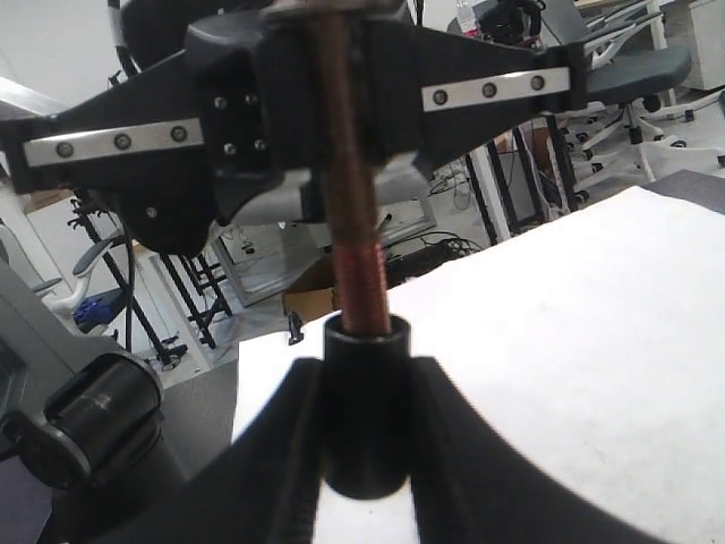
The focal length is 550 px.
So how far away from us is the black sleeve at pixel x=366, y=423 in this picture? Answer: 105 millimetres
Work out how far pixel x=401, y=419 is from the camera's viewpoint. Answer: 108 millimetres
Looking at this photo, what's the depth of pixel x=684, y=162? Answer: 2548 millimetres
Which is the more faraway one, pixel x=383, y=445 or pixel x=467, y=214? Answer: pixel x=467, y=214
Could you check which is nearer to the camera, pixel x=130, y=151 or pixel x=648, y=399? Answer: pixel x=130, y=151
